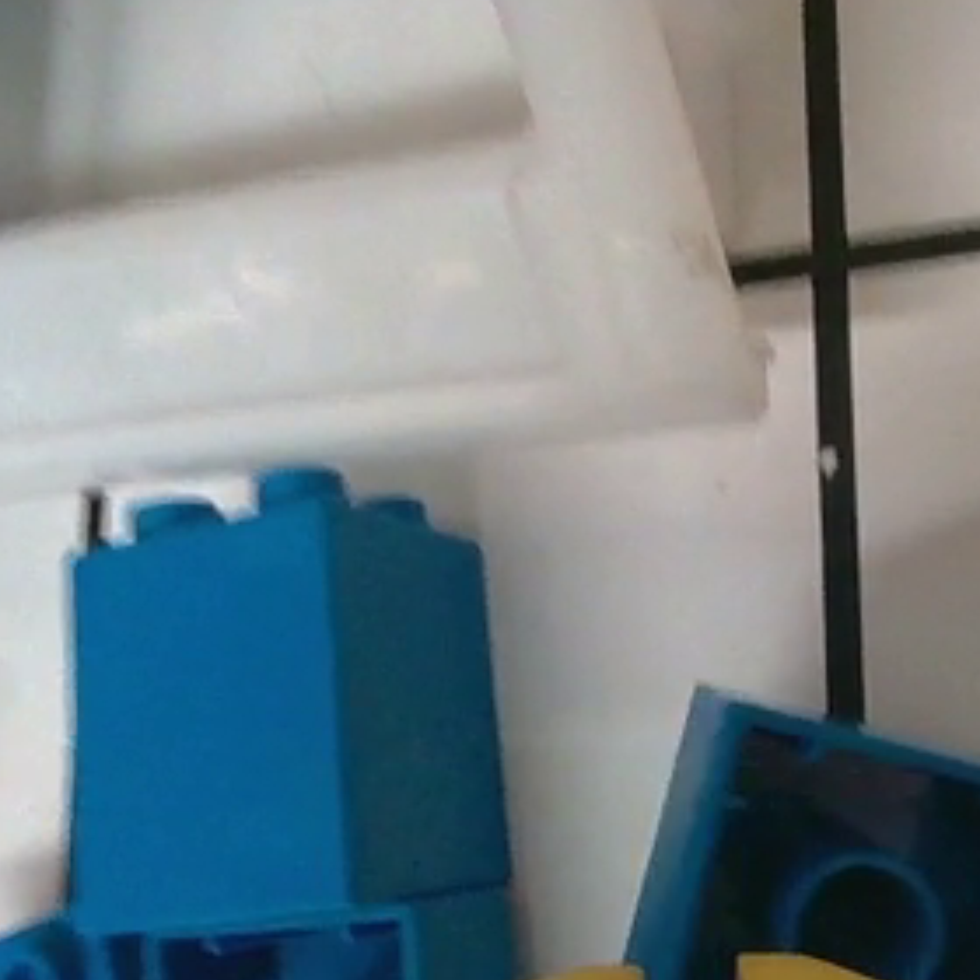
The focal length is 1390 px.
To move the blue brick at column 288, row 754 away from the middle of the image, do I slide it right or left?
Left
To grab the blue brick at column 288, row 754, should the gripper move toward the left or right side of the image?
Left
